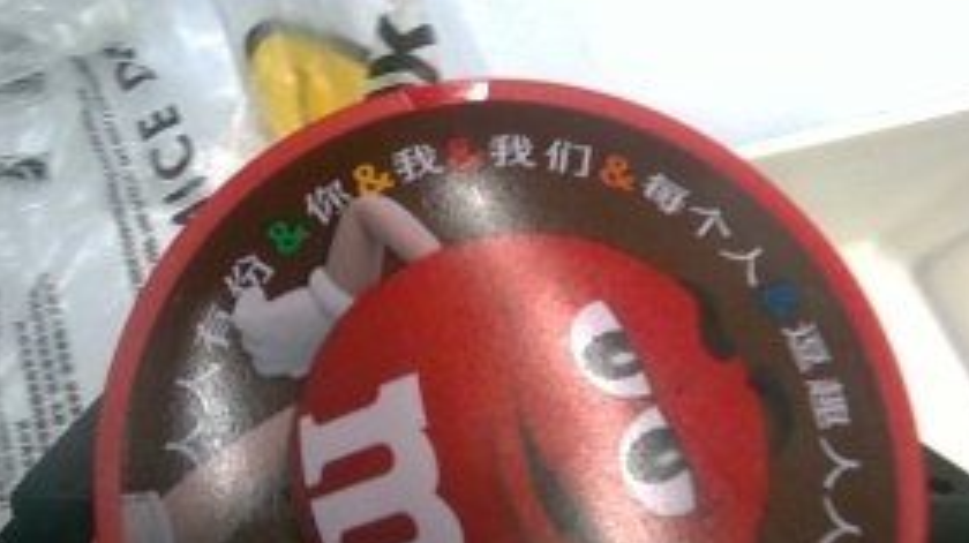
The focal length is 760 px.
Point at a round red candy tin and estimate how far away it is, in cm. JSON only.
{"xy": [510, 485], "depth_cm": 5.0}
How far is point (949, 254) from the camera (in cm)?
25.4
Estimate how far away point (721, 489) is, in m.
0.051
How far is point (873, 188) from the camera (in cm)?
21.9
